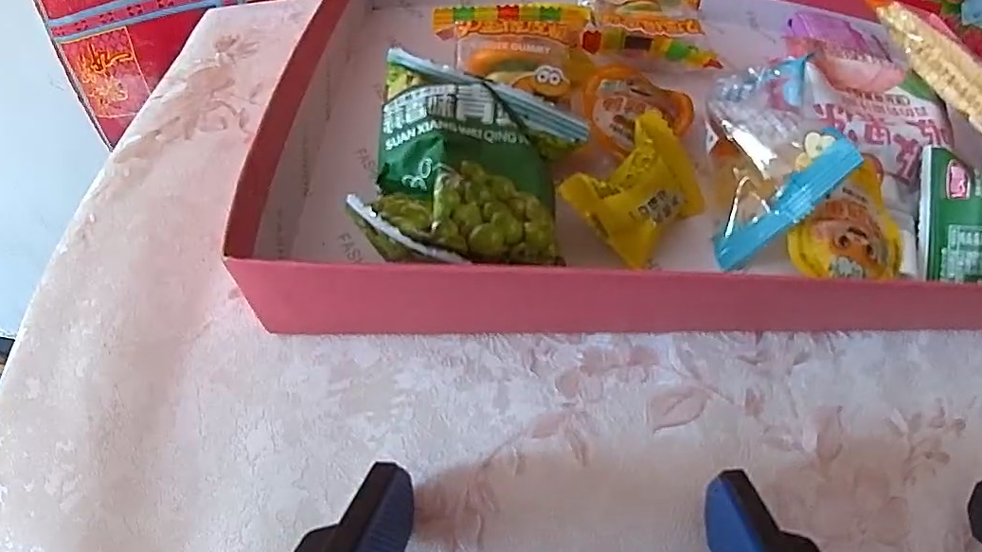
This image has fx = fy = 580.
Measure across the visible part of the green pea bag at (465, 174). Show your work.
Physical size ≈ 4.3 cm
Edges: (378, 150), (553, 200)
Apparent size = √((553 - 378)² + (200 - 150)²) = 182 px
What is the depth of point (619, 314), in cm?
13.4
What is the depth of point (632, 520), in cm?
12.2
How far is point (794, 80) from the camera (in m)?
0.145
